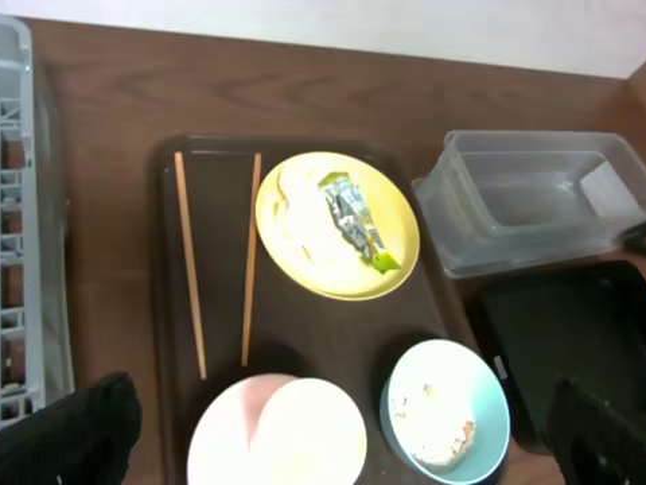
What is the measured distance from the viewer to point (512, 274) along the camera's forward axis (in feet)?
1.749

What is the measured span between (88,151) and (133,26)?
0.202 m

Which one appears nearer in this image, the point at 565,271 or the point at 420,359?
the point at 420,359

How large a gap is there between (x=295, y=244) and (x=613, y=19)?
727mm

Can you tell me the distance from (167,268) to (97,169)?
0.428ft

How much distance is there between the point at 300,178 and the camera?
1.618ft

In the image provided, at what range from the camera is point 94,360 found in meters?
0.358

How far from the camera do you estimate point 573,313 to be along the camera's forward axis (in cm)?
53.4

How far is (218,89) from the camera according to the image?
54.2cm

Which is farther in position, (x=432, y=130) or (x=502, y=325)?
(x=432, y=130)

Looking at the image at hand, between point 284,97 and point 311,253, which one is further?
point 284,97

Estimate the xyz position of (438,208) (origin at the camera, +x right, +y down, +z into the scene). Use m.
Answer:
(0.140, -0.042, 0.526)

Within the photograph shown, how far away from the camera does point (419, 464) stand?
1.232ft

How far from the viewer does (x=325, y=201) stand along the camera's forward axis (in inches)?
19.24

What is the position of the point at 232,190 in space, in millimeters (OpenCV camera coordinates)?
(-96, -55, 470)

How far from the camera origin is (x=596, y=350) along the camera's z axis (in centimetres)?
51.5

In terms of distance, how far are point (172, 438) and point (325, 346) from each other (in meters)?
0.150

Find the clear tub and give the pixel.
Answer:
(539, 196)
